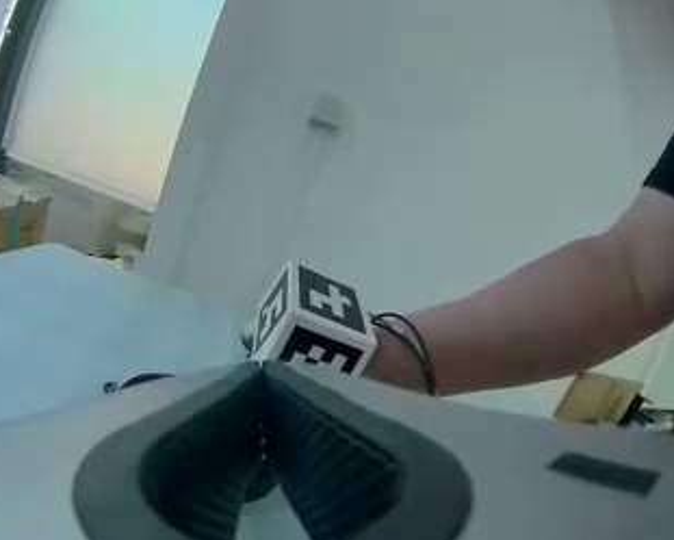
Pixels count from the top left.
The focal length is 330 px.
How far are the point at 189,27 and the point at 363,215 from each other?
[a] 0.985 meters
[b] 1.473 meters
a
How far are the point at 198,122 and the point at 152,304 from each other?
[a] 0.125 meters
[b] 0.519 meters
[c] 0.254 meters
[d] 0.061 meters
b
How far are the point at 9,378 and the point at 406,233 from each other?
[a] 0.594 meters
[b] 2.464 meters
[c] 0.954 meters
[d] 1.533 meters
c
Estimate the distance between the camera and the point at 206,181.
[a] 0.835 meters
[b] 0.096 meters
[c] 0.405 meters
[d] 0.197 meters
a
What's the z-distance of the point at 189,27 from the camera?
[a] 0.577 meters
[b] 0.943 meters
b
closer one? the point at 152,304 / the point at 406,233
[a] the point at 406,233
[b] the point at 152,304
b
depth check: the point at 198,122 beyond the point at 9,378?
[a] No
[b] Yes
b
